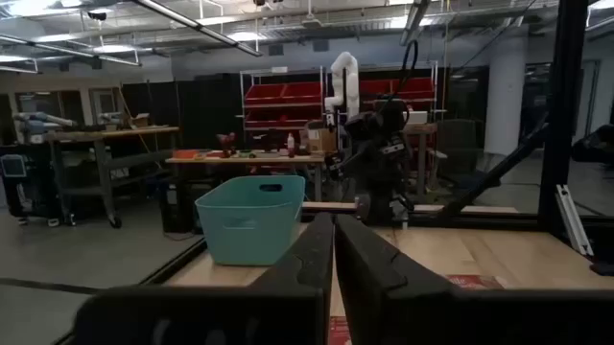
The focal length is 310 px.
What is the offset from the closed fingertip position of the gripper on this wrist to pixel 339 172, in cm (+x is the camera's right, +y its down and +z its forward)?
(5.0, -2.4, 51.7)

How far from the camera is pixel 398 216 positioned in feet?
2.480

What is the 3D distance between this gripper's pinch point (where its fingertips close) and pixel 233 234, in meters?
0.442

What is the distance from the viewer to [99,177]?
3216 mm

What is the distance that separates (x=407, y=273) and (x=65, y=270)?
292.4cm

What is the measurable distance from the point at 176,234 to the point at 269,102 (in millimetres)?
1688

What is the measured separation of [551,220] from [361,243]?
796mm

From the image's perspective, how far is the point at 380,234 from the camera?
70.7 centimetres

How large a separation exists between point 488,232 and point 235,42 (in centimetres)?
468.0

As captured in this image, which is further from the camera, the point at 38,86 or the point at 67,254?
the point at 38,86

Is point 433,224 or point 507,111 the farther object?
point 507,111

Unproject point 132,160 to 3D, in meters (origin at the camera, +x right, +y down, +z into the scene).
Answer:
(-2.007, -0.171, 3.514)

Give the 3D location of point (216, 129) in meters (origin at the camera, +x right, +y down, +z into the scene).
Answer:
(-1.276, -0.628, 4.265)

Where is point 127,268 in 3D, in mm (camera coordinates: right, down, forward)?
(-1338, 687, 2263)

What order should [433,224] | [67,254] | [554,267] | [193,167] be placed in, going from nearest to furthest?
[554,267] → [433,224] → [67,254] → [193,167]

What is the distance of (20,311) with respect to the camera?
1800 millimetres

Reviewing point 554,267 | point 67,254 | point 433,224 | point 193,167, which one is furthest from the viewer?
point 193,167

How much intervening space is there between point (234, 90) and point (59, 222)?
2529 millimetres

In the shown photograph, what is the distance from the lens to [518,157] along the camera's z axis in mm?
681

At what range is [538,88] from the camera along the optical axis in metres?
4.213

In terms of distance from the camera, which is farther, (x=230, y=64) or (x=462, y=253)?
(x=230, y=64)

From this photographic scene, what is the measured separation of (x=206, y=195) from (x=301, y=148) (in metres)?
2.575

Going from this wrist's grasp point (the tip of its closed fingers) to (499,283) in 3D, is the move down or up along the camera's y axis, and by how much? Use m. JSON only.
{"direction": "down", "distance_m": 0.152}

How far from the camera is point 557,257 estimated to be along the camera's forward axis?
22.48 inches

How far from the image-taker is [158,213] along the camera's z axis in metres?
3.553

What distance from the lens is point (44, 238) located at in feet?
9.540

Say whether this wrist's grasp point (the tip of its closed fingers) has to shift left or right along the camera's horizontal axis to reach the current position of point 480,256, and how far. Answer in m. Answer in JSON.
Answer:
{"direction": "right", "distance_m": 0.312}
